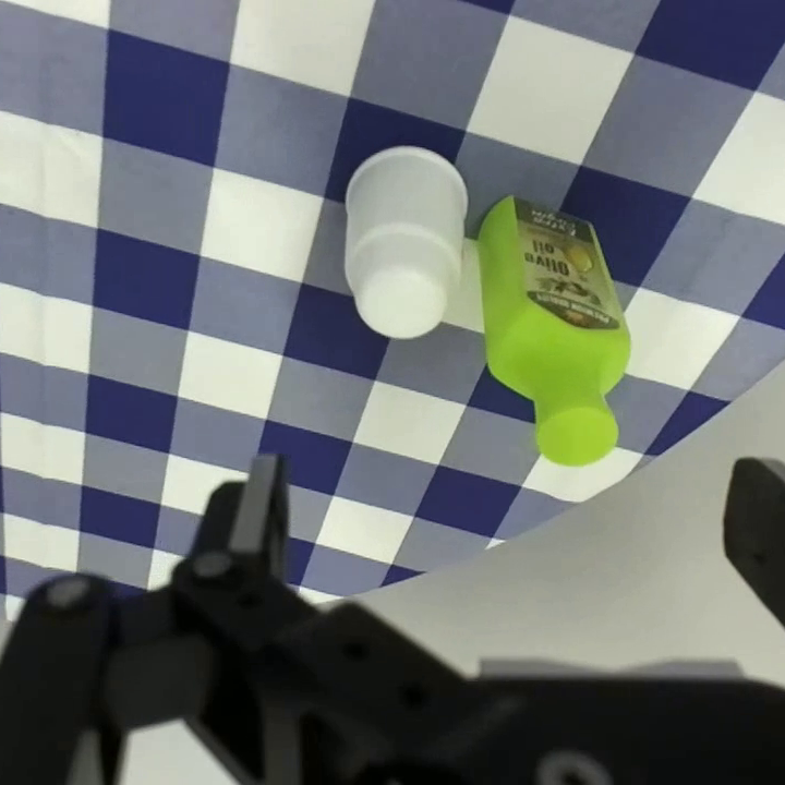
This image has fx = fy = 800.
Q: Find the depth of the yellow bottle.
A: about 22.1 centimeters
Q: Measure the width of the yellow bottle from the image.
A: about 4.0 centimeters
